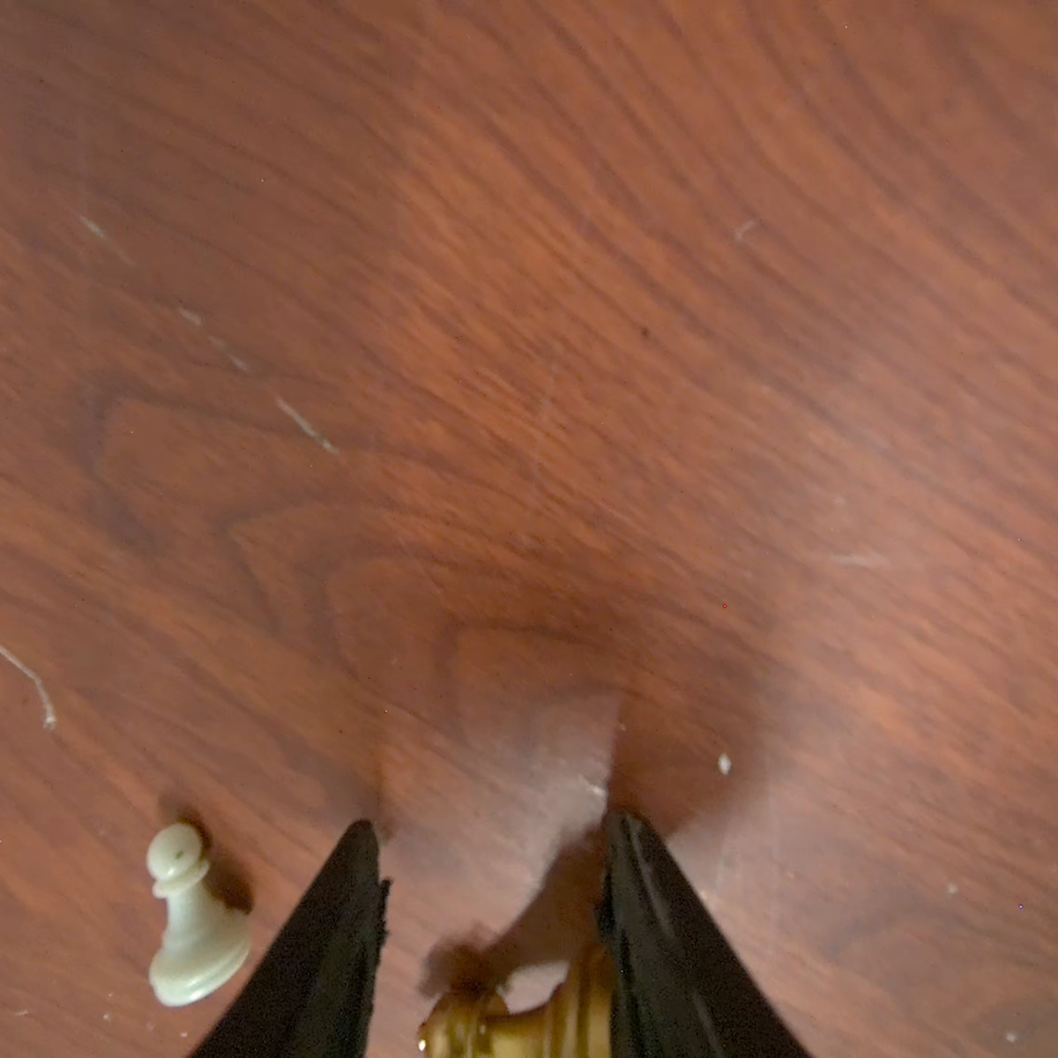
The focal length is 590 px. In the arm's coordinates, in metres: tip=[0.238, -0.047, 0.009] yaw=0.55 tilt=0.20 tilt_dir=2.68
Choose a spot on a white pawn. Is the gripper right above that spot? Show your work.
White pawn: at (204, 945)
Spot straight below the gripper: (506, 859)
Error right in the image ≈ -0.049 m
Error up in the image ≈ -0.015 m
Image right, in the arm's axes = (cos(yaw), sin(yaw)) = (cos(0.55), sin(0.55)) = (0.853, 0.523)
Image up, in the arm's axes = (-sin(yaw), cos(yaw)) = (-0.523, 0.853)
Move = error right × image right + error up × image up = -0.049 × (0.853, 0.523) + (-0.015) × (-0.523, 0.853) = (-0.034, -0.038) m
Goal = tip + move = (0.238, -0.047) + (-0.034, -0.038) = (0.204, -0.085) m
Distance to move = √((-0.034)² + (-0.038)²) = 0.051 m
Lined up (within 0.02 m)? 0.051 ≥ 0.02, so no
